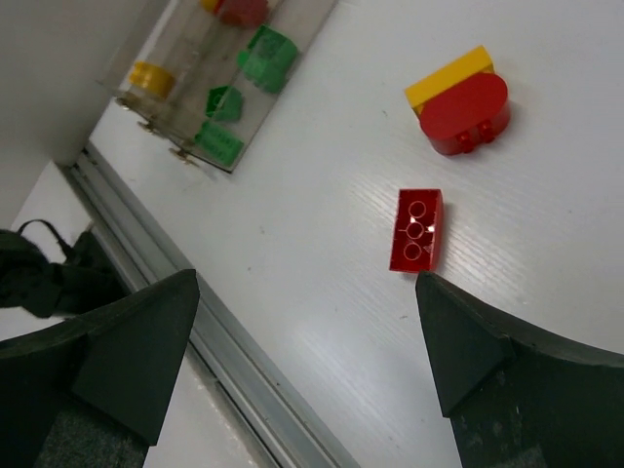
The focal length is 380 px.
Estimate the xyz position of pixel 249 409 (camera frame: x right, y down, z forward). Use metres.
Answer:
(-0.066, 0.164, 0.352)

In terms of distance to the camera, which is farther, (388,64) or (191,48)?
(191,48)

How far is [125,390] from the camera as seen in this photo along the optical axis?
96 mm

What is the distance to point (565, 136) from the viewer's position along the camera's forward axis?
0.870 feet

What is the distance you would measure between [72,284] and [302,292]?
0.274 meters

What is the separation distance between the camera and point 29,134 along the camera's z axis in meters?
0.586

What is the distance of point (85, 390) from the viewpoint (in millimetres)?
80

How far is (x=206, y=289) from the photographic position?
1.337 ft

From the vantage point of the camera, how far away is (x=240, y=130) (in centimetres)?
39.8

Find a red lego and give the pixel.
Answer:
(241, 10)

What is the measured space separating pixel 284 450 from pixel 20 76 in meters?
0.609

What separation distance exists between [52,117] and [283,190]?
1.509 feet

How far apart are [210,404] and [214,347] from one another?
5.4cm

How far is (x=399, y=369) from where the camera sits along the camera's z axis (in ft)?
0.942

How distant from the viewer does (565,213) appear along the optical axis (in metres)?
0.255

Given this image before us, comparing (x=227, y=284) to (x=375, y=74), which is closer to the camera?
(x=375, y=74)

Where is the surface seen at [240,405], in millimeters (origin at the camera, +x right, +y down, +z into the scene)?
(-75, 163, 357)

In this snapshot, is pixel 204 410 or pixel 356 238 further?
pixel 204 410

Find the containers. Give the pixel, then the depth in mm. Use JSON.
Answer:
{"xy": [195, 44], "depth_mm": 505}
